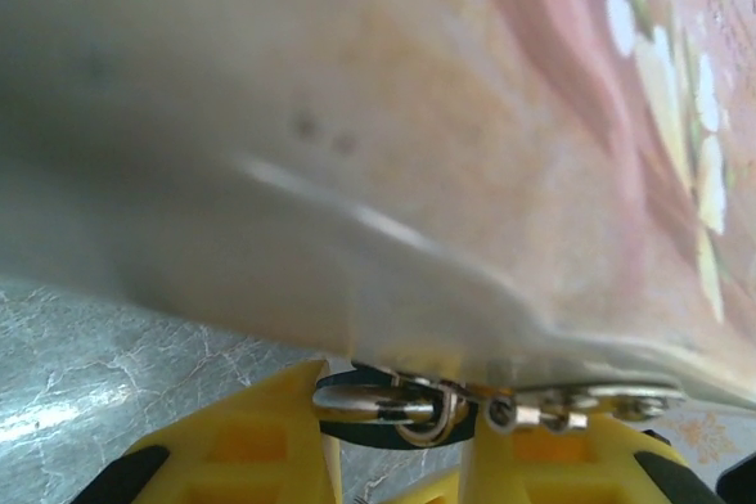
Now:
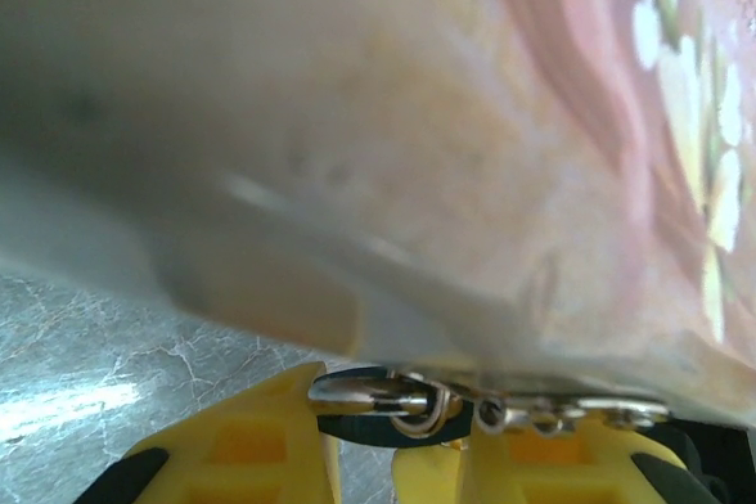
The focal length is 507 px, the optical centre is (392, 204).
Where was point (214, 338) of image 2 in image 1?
[157, 348]
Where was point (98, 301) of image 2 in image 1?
[23, 318]
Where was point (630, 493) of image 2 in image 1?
on the gripper
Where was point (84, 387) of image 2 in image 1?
[14, 407]
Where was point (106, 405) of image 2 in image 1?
[41, 424]
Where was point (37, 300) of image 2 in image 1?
out of view
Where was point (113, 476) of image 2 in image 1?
on the gripper
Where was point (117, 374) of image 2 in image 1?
[51, 391]
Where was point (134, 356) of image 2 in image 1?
[69, 372]
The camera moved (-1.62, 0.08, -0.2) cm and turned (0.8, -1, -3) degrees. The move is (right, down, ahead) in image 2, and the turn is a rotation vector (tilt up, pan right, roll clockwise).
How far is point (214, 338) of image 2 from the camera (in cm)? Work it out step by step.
Match in image 1: (157, 348)
Lens distortion: small
Corrected for the turn = (157, 348) rotated by (-0.8, 1, 3) degrees = (159, 342)
Shift in x = 159 - 214 = -55 px
Pixels from centre = 159 - 392 = -233 px
Depth = (focal length * move right - pixels from centre * move ahead) / shift = (507 * (-1.62) - (-233) * (-0.2)) / (-55) = (-821.34 - 46.6) / (-55) = -867.94 / (-55) = 15.8 cm
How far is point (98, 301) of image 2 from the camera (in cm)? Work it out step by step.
Match in image 1: (23, 318)
Lens distortion: small
Corrected for the turn = (23, 318) rotated by (-0.8, 1, 3) degrees = (30, 305)
Shift in x = 30 - 98 = -68 px
Pixels from centre = 30 - 392 = -362 px
Depth = (focal length * move right - pixels from centre * move ahead) / shift = (507 * (-1.62) - (-362) * (-0.2)) / (-68) = (-821.34 - 72.4) / (-68) = -893.74 / (-68) = 13.1 cm
